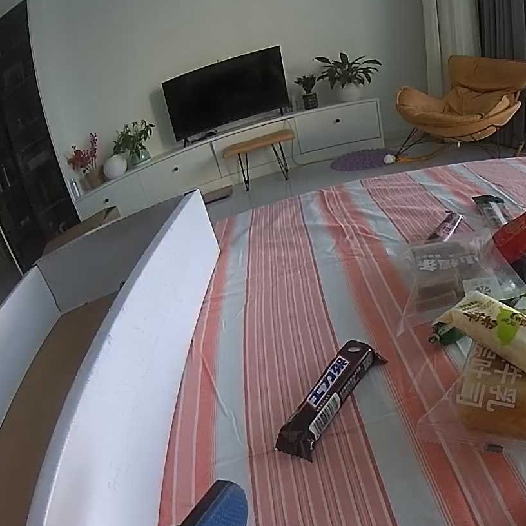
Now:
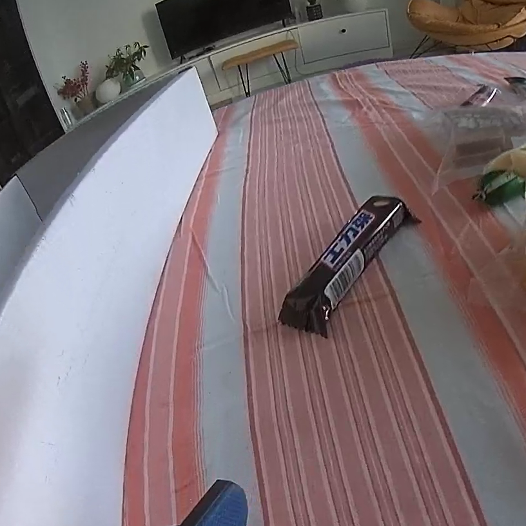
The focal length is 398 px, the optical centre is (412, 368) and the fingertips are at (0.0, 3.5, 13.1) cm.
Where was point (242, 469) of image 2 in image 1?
out of view
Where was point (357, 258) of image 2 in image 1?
[334, 400]
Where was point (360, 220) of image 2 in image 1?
[337, 365]
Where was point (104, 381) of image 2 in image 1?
[141, 486]
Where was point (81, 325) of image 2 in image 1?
[124, 444]
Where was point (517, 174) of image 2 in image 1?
[457, 329]
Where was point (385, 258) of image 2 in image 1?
[358, 396]
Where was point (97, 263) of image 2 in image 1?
[133, 392]
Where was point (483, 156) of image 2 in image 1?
[441, 299]
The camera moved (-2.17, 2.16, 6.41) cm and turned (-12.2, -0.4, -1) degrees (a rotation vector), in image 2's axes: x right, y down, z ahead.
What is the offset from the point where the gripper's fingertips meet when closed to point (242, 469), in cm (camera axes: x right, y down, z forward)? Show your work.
In image 1: out of view, so can't triangulate
Depth by eye ≈ 15.8 cm
Right of the camera ≈ -7.4 cm
Down from the camera ≈ 4.4 cm
Offset = (right, down, depth) − fingertips = (-7.4, 4.4, 15.8) − (0.0, 3.5, 13.1) = (-7.4, 0.9, 2.7) cm
Between the fingers? no
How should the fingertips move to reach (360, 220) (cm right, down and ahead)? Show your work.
In image 1: (337, 365)
Lens distortion: too large to triangulate
Depth by eye ≈ 21.3 cm
Right of the camera ≈ -2.9 cm
Down from the camera ≈ -8.4 cm
Offset = (right, down, depth) − fingertips = (-2.9, -8.4, 21.3) − (0.0, 3.5, 13.1) = (-2.9, -11.9, 8.2) cm
Between the fingers? no
